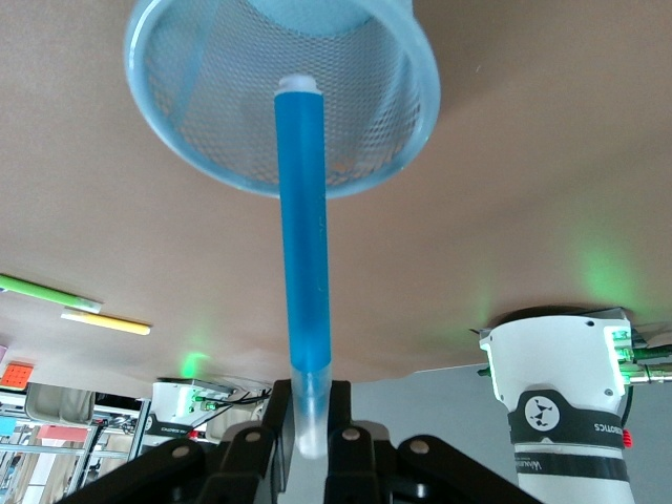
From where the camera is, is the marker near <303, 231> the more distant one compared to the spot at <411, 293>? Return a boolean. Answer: False
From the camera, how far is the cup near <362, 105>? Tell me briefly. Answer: Around 0.164 m.
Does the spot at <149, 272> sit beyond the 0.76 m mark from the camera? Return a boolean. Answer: False
